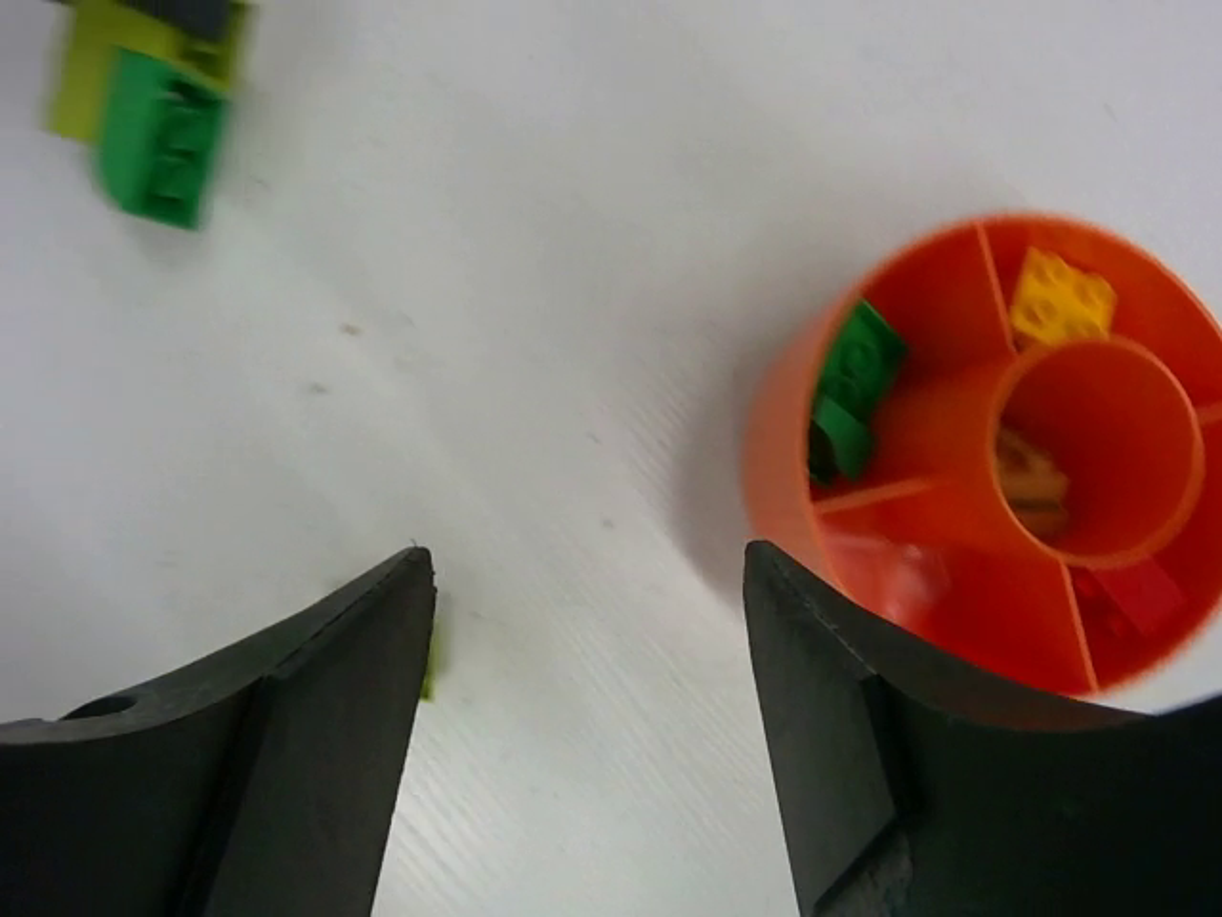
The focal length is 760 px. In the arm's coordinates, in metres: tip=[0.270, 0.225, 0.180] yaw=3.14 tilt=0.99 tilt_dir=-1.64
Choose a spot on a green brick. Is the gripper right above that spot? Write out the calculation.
Green brick: at (163, 119)
Spot straight below the gripper: (563, 555)
Offset right in the picture ≈ -0.144 m
Offset up in the picture ≈ 0.157 m
Picture right, in the arm's axes = (cos(yaw), sin(yaw)) = (cos(3.14), sin(3.14)) = (-1.000, 0.002)
Picture up, in the arm's axes = (-sin(yaw), cos(yaw)) = (-0.002, -1.000)
Move = offset right * picture right + offset up * picture up = -0.144 * (-1.000, 0.002) + 0.157 * (-0.002, -1.000) = (0.144, -0.157) m
Target = tip + move = (0.270, 0.225) + (0.144, -0.157) = (0.414, 0.068) m
Length of the move = sqrt(0.144^2 + (-0.157)^2) = 0.213 m
Lined up (within 0.02 m)? 0.213 >= 0.02, so no
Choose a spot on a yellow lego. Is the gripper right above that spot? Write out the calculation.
Yellow lego: at (1062, 304)
Spot straight below the gripper: (563, 555)
Offset right in the picture ≈ 0.160 m
Offset up in the picture ≈ 0.079 m
Picture right, in the arm's axes = (cos(yaw), sin(yaw)) = (cos(3.14), sin(3.14)) = (-1.000, 0.002)
Picture up, in the arm's axes = (-sin(yaw), cos(yaw)) = (-0.002, -1.000)
Move = offset right * picture right + offset up * picture up = 0.160 * (-1.000, 0.002) + 0.079 * (-0.002, -1.000) = (-0.160, -0.079) m
Target = tip + move = (0.270, 0.225) + (-0.160, -0.079) = (0.110, 0.146) m
Length of the move = sqrt((-0.160)^2 + (-0.079)^2) = 0.178 m
Lined up (within 0.02 m)? 0.178 >= 0.02, so no
